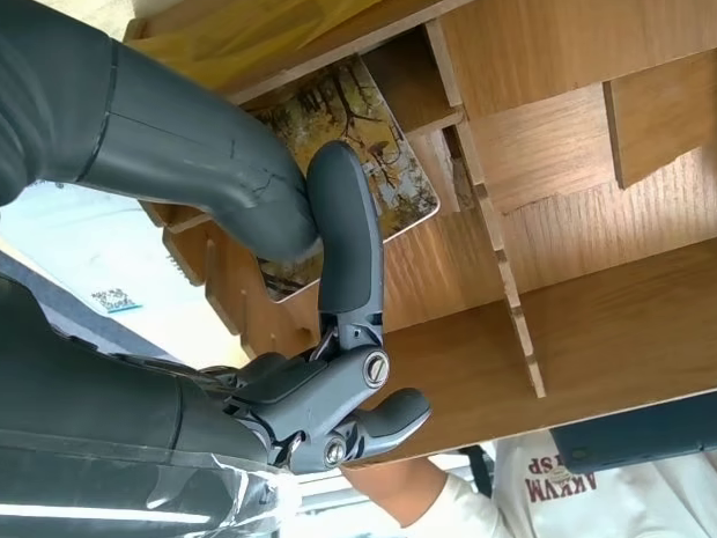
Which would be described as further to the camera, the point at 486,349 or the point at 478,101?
the point at 486,349

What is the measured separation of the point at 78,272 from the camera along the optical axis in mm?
262

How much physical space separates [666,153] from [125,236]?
9.49 inches

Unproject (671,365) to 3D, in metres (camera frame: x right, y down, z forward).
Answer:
(0.129, 0.040, 0.208)

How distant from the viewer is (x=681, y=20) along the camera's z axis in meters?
0.15

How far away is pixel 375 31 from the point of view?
13.4 cm

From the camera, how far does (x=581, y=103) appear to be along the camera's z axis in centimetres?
18.0

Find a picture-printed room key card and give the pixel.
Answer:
(383, 146)

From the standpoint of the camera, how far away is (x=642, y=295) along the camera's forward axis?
0.23 m

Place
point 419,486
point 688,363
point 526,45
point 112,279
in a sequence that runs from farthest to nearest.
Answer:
point 419,486, point 112,279, point 688,363, point 526,45

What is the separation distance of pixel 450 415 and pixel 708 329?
114 millimetres

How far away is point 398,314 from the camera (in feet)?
0.84

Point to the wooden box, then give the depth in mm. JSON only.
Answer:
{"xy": [603, 279], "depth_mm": 238}

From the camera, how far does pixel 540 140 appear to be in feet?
0.62

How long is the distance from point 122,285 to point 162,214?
13.5 centimetres

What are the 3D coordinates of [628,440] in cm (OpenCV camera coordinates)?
(23.7, 15.1, 44.1)

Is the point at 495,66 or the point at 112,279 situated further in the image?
the point at 112,279

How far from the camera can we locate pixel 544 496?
28.72 inches

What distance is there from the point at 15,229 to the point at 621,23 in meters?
0.26
